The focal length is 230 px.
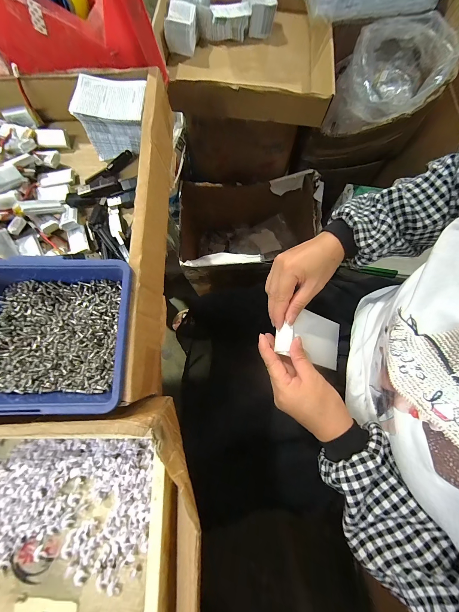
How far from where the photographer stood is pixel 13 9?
23.4 centimetres

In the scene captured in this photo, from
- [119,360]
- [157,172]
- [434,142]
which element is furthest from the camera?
[434,142]

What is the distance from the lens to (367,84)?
532 millimetres

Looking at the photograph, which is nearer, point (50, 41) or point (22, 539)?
point (22, 539)

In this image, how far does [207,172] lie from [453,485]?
85.3cm

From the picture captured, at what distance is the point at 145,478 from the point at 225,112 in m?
0.615

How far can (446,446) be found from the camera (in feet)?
0.547

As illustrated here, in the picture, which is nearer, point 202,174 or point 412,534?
point 412,534

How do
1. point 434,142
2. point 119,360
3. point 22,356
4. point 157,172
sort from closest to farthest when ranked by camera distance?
point 119,360, point 22,356, point 157,172, point 434,142

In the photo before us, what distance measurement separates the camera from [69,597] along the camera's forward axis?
0.189 metres

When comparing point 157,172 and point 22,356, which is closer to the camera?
point 22,356

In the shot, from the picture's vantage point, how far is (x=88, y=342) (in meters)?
0.213

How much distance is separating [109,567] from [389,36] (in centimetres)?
100.0

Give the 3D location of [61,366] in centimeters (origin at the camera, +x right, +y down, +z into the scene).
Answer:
(-14.9, 5.4, 20.5)

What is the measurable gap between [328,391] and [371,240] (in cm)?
18.1

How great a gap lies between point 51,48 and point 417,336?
19.06 inches

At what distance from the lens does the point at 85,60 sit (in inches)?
10.41

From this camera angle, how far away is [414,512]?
20.6cm

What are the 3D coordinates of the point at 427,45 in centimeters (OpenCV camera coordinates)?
(45.5, -59.9, 53.0)

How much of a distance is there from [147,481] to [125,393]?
0.090m

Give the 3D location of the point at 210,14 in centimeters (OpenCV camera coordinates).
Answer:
(-4.1, -65.2, 51.6)

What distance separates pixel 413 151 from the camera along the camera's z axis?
2.526 feet

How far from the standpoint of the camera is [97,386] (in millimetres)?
192
